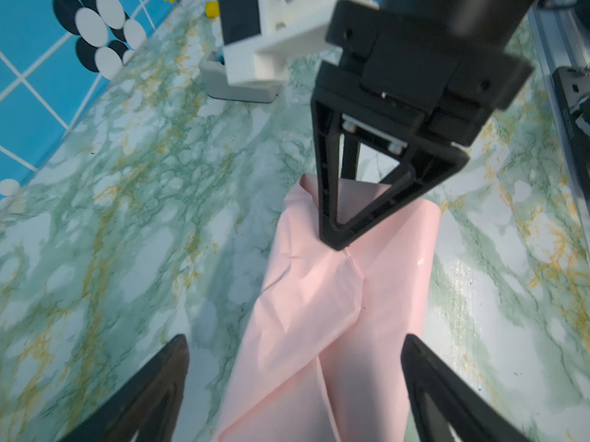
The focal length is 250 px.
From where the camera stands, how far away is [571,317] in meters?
0.24

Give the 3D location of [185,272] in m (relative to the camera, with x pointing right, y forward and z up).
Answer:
(-0.126, 0.287, -0.055)

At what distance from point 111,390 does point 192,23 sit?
61.2 centimetres

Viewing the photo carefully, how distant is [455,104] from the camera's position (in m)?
0.09

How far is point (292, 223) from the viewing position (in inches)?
6.23

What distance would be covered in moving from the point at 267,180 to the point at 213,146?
0.343 feet

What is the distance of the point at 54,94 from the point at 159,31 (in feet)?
0.80

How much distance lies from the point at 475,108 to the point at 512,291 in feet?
0.81

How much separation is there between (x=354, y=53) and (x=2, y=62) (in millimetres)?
523

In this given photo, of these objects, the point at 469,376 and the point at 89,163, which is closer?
the point at 469,376

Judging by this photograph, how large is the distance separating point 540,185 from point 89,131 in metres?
0.64

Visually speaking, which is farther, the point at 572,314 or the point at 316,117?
the point at 572,314

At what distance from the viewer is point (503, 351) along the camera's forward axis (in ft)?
0.76

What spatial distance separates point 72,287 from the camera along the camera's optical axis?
0.951 ft

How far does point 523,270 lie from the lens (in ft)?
0.85

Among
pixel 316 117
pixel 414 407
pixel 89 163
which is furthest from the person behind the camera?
pixel 89 163

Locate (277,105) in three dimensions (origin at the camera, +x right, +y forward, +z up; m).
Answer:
(-0.028, 0.383, 0.171)

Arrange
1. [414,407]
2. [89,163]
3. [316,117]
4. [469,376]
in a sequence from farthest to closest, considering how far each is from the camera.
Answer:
[89,163]
[469,376]
[316,117]
[414,407]

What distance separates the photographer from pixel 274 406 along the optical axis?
118 mm

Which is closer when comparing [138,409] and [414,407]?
[138,409]

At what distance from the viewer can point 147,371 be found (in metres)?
0.07

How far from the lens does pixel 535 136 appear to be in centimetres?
32.0

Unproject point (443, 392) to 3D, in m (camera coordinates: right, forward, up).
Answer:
(0.041, 0.073, -0.045)
